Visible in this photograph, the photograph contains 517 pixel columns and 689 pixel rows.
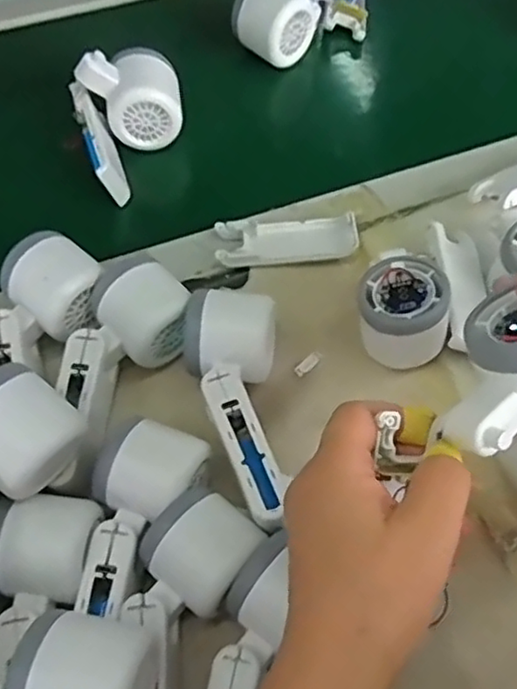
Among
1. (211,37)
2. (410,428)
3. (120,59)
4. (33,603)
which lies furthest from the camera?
(211,37)

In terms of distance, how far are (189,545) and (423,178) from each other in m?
0.354

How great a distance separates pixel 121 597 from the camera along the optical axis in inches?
13.25

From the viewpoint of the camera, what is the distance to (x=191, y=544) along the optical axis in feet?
1.139

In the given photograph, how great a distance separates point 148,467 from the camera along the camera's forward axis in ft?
1.223

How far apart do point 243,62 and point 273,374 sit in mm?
322

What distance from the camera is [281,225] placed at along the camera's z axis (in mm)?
512

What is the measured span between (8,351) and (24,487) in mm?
107

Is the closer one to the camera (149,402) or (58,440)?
(58,440)

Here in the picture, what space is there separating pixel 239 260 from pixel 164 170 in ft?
0.483

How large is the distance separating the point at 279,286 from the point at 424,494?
0.281m

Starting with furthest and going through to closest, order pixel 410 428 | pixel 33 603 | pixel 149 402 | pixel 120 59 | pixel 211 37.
pixel 211 37 > pixel 120 59 > pixel 149 402 > pixel 33 603 > pixel 410 428

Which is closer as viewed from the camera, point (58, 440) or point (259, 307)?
point (58, 440)

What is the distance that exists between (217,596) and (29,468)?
122 millimetres

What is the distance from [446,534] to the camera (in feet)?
0.779

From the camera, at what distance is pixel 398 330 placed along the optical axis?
41.5 cm

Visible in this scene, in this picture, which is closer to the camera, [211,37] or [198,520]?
[198,520]

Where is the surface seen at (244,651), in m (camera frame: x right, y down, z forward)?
(-0.008, 0.159, 0.319)

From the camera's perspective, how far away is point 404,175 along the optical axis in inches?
21.45

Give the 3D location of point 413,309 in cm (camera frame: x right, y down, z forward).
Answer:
(9.9, -2.1, 42.1)

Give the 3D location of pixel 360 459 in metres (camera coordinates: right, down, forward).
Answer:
(0.040, 0.046, 0.252)

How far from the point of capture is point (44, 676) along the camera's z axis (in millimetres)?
266

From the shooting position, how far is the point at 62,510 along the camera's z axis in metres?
0.356
